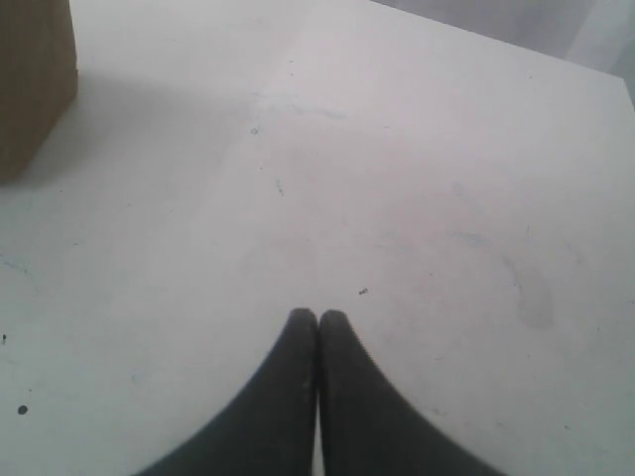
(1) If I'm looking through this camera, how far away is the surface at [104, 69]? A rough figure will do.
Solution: roughly 17 inches
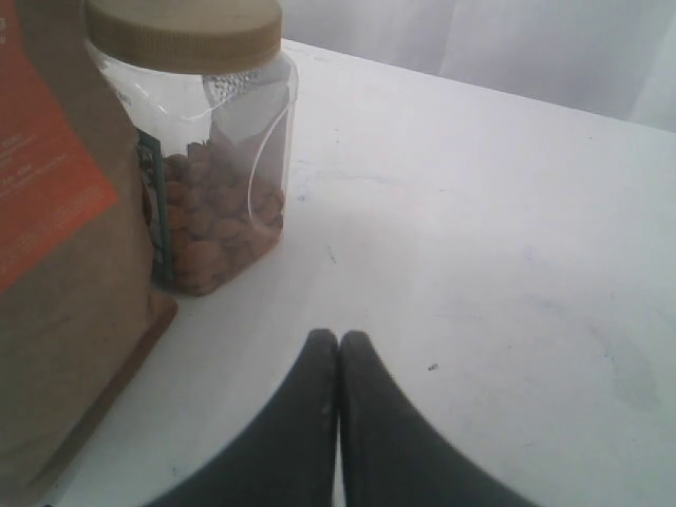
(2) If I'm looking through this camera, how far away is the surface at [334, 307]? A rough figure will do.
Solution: roughly 13 inches
